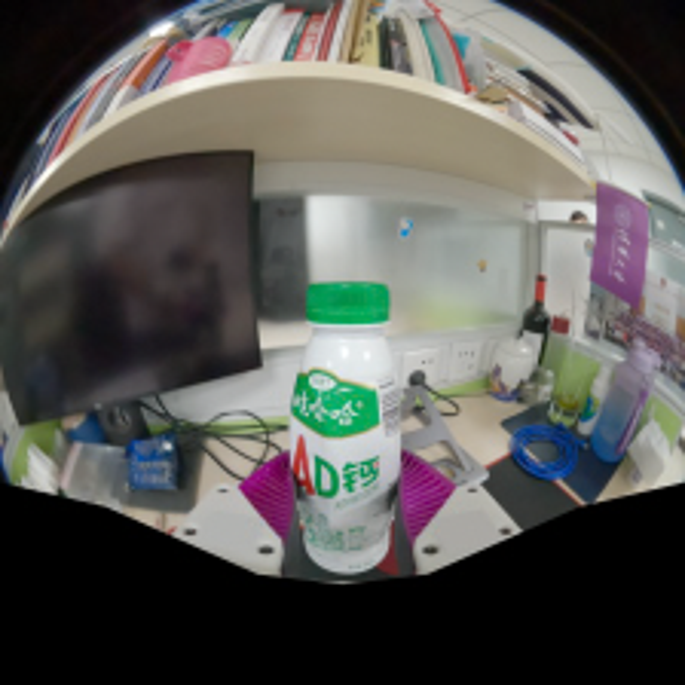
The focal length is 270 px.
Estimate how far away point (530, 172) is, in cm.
35.5
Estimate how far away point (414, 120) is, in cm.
26.2
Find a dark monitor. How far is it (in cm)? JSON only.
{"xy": [133, 282], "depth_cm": 29.3}
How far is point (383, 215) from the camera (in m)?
0.478
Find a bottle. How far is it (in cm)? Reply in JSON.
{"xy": [347, 441], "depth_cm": 9.3}
